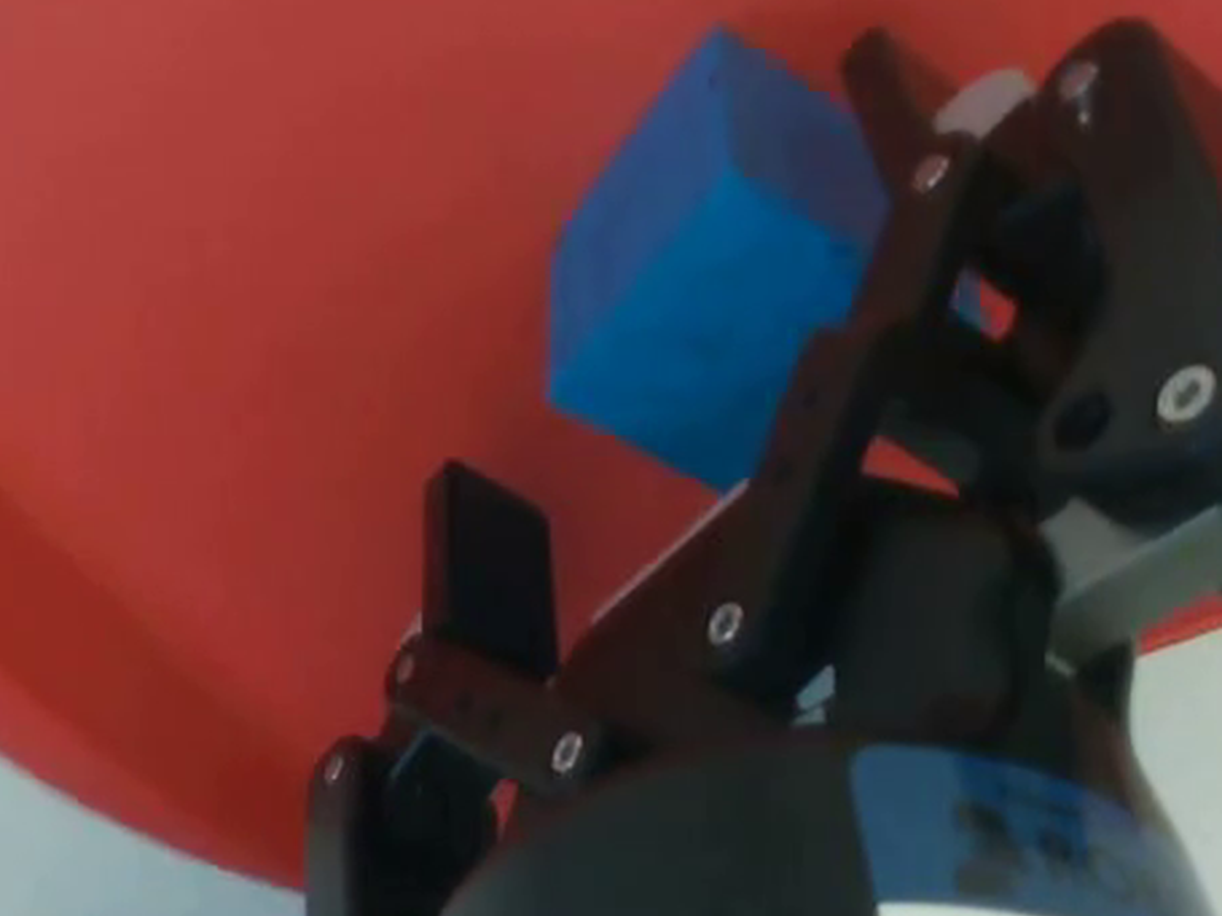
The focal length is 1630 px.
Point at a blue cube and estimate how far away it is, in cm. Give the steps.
Position in the image: (713, 248)
Edges: (607, 430), (812, 92)
Apparent span = √((812 − 607)² + (430 − 92)²) = 395 px
True span ≈ 6.0 cm
Distance = focal length × true span ÷ apparent span = 1630 × 6.0 ÷ 395 = 24.8 cm
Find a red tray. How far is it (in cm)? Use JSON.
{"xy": [44, 237], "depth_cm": 30.5}
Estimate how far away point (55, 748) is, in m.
0.36
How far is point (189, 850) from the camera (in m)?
0.39
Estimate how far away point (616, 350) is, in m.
0.24
